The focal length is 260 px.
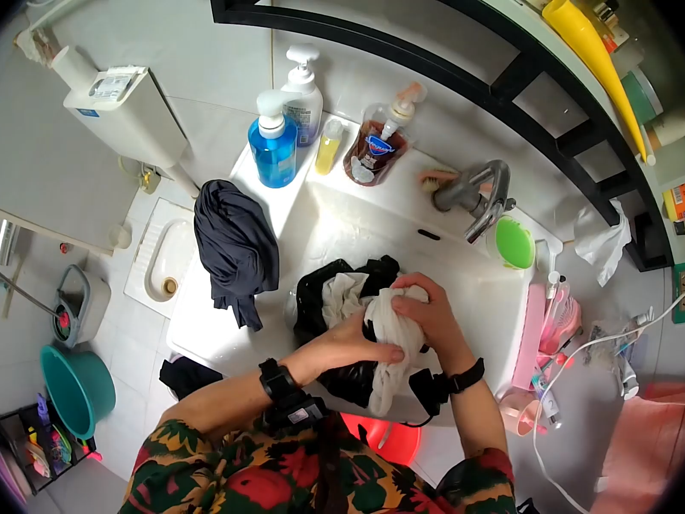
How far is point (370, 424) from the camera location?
3.142 ft

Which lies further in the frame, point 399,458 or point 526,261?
point 399,458

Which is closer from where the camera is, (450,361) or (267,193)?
(450,361)

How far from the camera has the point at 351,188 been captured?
1.560ft

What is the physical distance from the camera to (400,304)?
31.7 cm

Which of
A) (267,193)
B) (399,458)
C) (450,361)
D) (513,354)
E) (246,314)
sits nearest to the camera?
(450,361)

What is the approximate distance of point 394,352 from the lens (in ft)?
0.954

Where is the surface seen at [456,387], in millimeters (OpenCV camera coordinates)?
(158, 179, 304)

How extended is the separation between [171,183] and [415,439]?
1705mm

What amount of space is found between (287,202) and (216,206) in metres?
0.121

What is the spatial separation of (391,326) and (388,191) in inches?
10.53

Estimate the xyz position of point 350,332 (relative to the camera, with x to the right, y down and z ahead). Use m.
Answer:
(0.010, 0.092, 0.315)

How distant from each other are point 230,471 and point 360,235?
51.1 centimetres

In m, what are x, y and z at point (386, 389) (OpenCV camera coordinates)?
(0.055, 0.162, 0.290)

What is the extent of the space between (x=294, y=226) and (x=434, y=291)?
274 millimetres

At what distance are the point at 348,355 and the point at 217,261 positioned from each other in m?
0.217

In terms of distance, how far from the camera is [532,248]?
508mm

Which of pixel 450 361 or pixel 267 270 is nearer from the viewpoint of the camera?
pixel 450 361

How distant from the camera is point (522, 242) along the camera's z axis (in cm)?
51.0

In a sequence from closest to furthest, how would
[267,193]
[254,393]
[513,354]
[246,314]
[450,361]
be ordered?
[254,393]
[450,361]
[246,314]
[267,193]
[513,354]

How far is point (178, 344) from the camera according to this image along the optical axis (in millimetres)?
356

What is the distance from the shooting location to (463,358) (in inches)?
12.21

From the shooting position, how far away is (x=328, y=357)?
0.947ft
